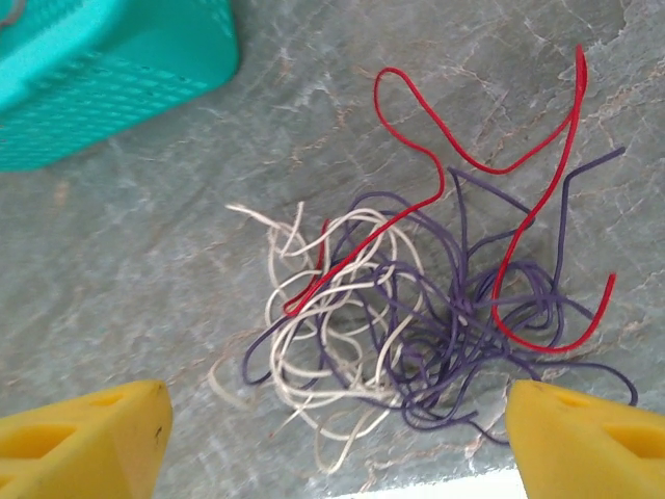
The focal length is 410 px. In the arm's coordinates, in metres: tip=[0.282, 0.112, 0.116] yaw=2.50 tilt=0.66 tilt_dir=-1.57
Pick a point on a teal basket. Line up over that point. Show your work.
Teal basket: at (90, 68)
Going straight down, the gripper lands at: (430, 335)
Gap right in the picture ≈ -0.120 m
Gap up in the picture ≈ 0.112 m
Picture right, in the arm's axes = (cos(yaw), sin(yaw)) = (cos(2.50), sin(2.50)) = (-0.801, 0.598)
Picture up, in the arm's axes = (-sin(yaw), cos(yaw)) = (-0.598, -0.801)
Move = gap right × picture right + gap up × picture up = -0.120 × (-0.801, 0.598) + 0.112 × (-0.598, -0.801) = (0.029, -0.161) m
New position = tip + move = (0.282, 0.112) + (0.029, -0.161) = (0.311, -0.049) m
Length of the move = √(0.029² + (-0.161)²) = 0.164 m
Lined up before the move (within 0.02 m)? 0.164 ≥ 0.02, so no
